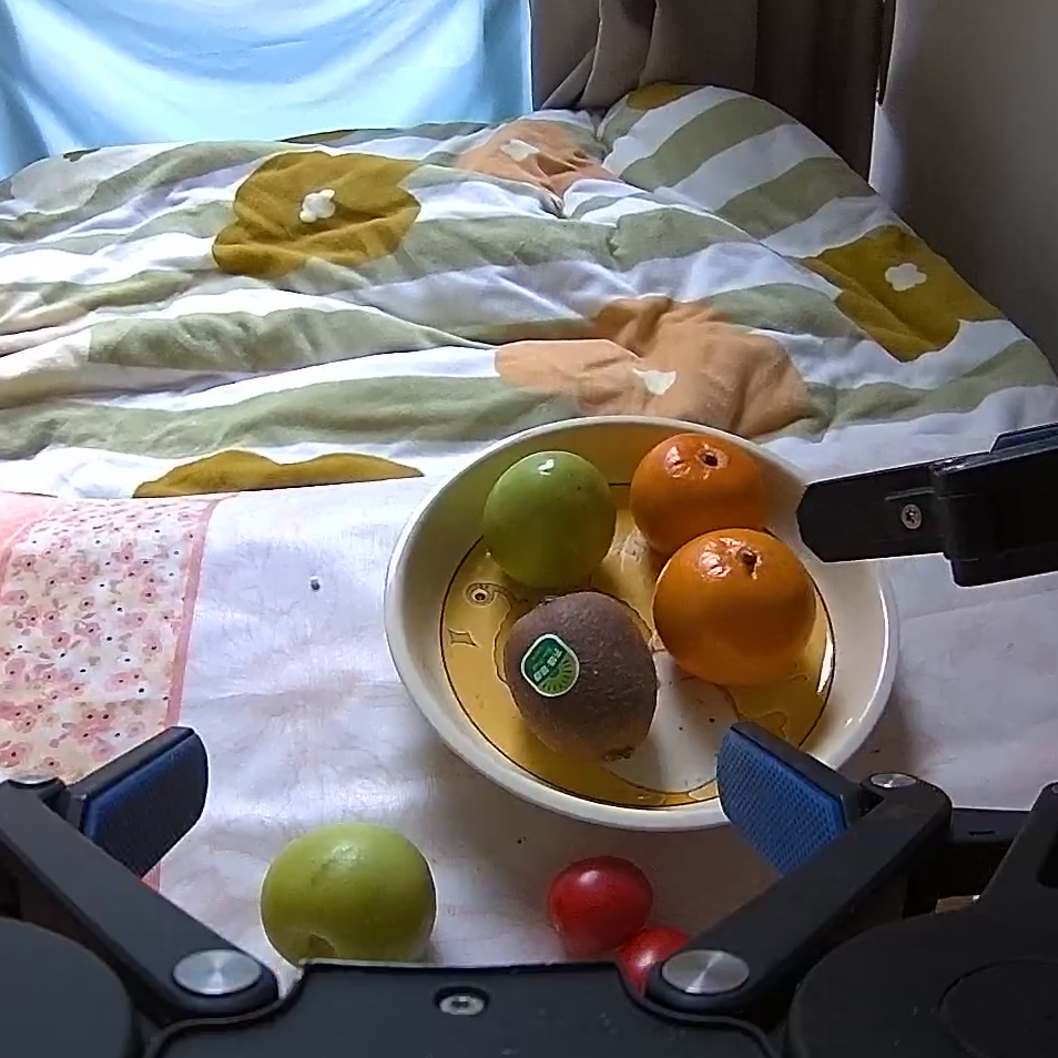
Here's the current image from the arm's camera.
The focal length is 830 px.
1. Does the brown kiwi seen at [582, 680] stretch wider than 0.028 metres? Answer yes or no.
Yes
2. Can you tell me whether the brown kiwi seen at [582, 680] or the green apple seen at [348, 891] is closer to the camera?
The green apple
